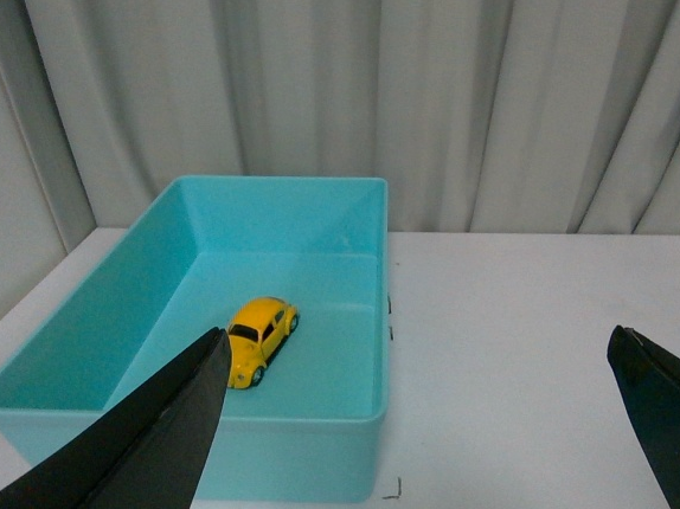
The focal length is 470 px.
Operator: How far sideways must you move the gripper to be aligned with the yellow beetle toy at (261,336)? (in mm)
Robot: 103 millimetres to the left
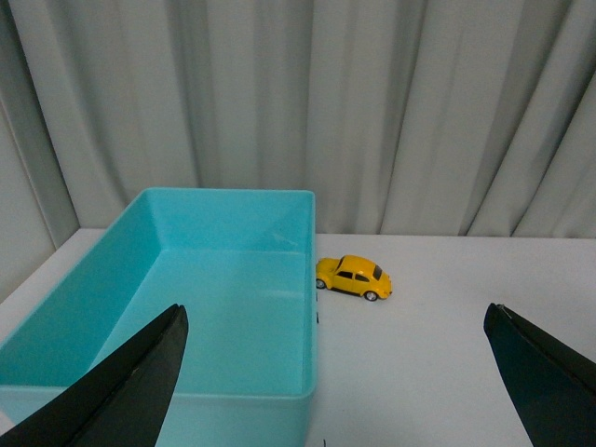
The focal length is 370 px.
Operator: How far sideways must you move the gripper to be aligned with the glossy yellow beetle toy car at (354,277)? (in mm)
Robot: 64 millimetres to the right
